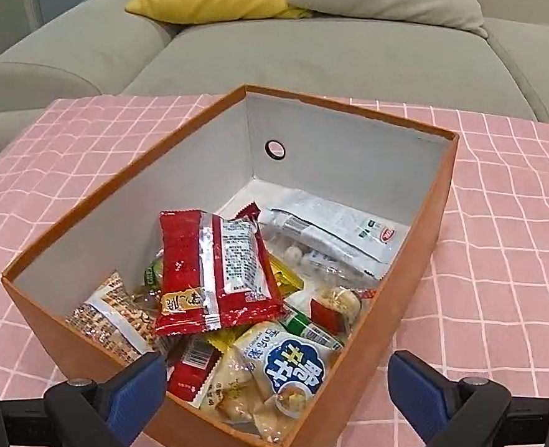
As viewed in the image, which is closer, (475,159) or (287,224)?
(287,224)

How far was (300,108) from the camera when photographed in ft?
1.385

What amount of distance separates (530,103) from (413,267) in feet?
1.838

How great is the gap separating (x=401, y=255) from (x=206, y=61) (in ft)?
2.199

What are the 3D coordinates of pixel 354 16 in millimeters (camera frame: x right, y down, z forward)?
(170, -445, 920)

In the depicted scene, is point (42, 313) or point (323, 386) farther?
point (42, 313)

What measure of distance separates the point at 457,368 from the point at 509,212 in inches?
8.30

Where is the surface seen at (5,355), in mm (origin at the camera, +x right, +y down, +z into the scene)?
(-230, 109, 336)

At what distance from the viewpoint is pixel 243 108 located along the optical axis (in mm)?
446

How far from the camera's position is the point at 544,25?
1030mm

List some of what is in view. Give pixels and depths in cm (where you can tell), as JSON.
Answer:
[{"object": "beige sofa", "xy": [337, 63], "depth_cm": 74.8}, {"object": "orange box", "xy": [424, 232]}, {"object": "red packet", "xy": [212, 278], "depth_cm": 31.1}]

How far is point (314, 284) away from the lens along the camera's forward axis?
0.387 metres

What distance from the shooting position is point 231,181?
473 millimetres

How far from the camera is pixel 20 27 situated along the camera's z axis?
236.1 cm

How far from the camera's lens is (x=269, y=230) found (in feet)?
1.359

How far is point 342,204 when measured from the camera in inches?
18.23

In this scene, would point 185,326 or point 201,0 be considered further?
point 201,0

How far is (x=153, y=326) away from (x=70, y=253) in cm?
7.9
